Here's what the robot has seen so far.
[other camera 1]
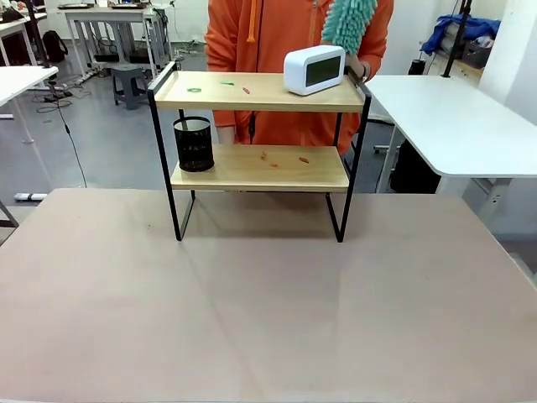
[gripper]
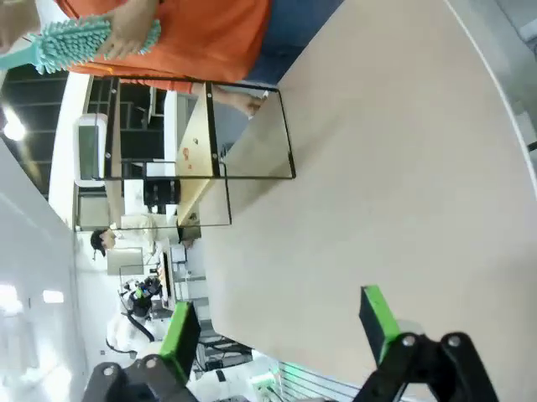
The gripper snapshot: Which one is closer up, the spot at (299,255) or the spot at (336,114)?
The spot at (336,114).
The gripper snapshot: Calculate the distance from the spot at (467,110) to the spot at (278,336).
Roughly 26 in.
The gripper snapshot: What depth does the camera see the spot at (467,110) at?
Roughly 10 in.
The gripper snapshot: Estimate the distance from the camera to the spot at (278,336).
Roughly 28 in.
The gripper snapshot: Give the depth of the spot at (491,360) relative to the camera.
Roughly 9 in.
